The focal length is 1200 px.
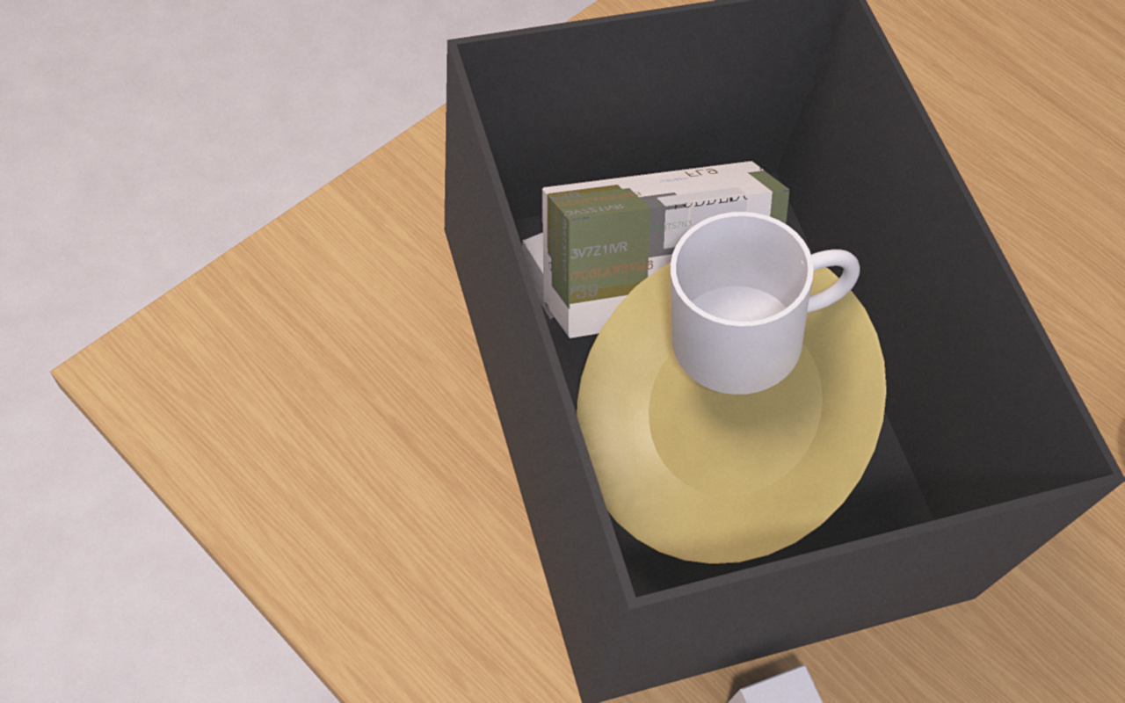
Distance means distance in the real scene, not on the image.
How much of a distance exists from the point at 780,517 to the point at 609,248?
0.723 ft

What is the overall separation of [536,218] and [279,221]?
0.210 m

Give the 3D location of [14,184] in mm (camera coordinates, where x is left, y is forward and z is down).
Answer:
(900, 1977, -275)

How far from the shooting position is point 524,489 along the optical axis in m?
0.865

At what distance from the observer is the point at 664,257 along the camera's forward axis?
865 mm

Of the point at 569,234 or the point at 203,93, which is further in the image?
the point at 203,93

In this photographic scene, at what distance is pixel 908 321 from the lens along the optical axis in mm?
879

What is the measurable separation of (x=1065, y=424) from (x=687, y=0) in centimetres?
59.6

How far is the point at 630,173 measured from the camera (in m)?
0.988

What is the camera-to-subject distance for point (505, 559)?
0.858 meters

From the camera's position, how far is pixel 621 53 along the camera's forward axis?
85.4 cm

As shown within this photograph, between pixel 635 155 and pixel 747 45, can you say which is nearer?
pixel 747 45

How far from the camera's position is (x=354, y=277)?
961 millimetres

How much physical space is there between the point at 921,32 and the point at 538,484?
0.637 m

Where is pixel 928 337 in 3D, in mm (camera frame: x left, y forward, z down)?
(-260, 856, -10)

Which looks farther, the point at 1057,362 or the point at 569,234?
the point at 569,234

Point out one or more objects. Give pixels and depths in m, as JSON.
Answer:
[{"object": "plate", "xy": [724, 446], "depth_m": 0.821}]

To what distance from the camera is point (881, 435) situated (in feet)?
3.059
